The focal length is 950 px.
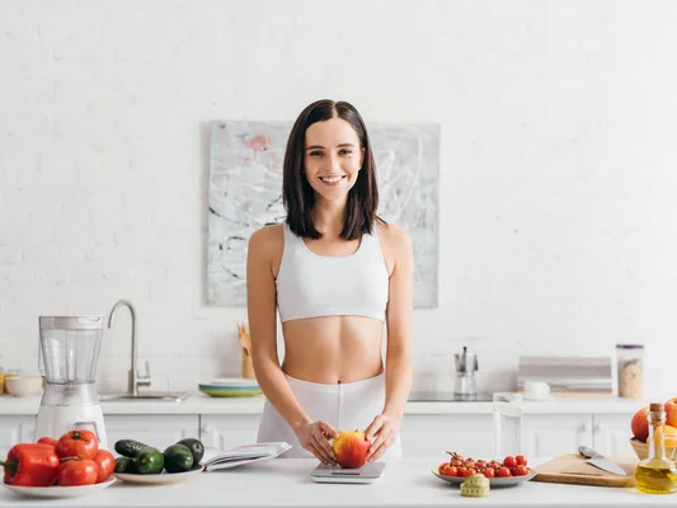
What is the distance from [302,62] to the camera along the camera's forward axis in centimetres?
428

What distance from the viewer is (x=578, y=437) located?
3804 mm

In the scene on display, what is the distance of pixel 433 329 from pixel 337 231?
161 centimetres

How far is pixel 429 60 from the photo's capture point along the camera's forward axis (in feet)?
14.2

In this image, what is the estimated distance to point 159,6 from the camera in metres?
4.25

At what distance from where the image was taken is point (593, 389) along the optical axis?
13.2 feet

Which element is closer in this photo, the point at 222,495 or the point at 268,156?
the point at 222,495

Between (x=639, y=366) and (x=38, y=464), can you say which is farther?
(x=639, y=366)

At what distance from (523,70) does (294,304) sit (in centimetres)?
212

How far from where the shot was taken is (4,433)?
12.0 ft

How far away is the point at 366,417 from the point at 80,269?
1964mm

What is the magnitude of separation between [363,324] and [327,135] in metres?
0.56

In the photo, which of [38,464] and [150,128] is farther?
[150,128]

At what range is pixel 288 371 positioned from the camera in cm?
278

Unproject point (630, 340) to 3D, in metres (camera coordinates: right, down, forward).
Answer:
(1.33, 0.40, 4.32)

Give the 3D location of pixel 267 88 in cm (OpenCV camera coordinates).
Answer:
(-32, -74, 427)

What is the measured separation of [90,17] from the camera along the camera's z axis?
4.24m

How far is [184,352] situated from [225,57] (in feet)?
4.36

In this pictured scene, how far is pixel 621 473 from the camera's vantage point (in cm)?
211

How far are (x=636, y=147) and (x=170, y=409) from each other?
2.39 m

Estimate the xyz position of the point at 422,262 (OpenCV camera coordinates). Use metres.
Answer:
(0.38, 0.04, 4.27)
